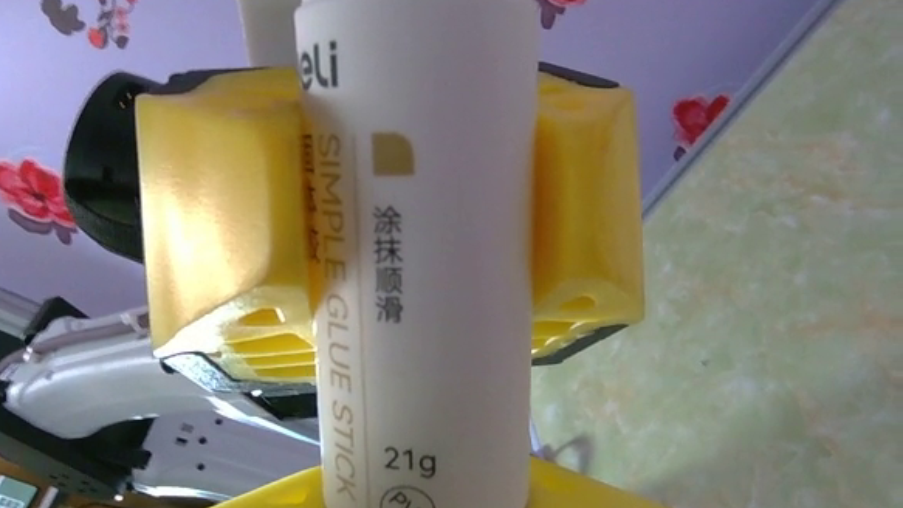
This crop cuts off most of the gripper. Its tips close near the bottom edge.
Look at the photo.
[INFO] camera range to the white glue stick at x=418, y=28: 5 cm
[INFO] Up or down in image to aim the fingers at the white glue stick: Up
